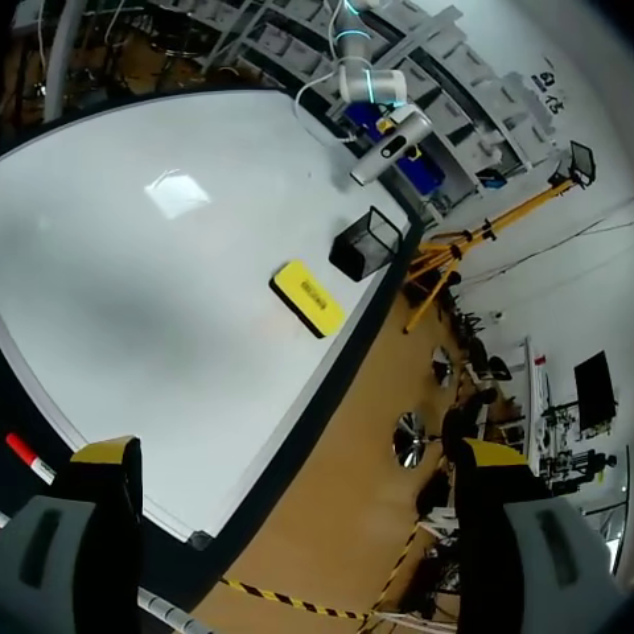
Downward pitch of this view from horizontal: 46 deg
